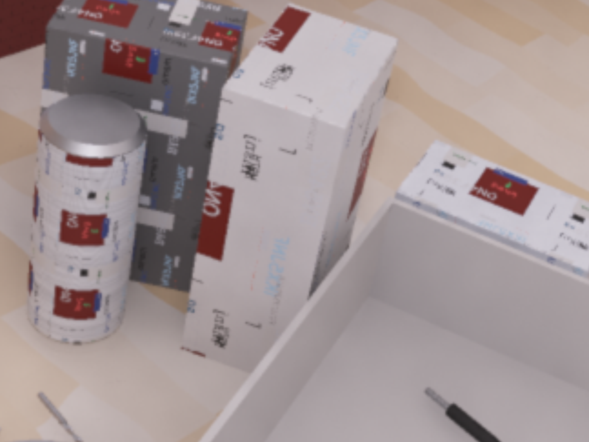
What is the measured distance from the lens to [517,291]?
2.554 ft

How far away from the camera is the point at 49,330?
754 millimetres

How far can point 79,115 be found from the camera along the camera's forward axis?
27.52 inches

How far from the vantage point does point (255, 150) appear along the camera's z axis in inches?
26.76

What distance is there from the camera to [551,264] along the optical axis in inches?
30.04

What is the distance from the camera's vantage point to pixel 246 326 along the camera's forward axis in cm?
74.7

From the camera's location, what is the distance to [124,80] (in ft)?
2.389

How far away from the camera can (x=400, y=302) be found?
0.820 metres

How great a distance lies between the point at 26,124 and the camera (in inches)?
35.98
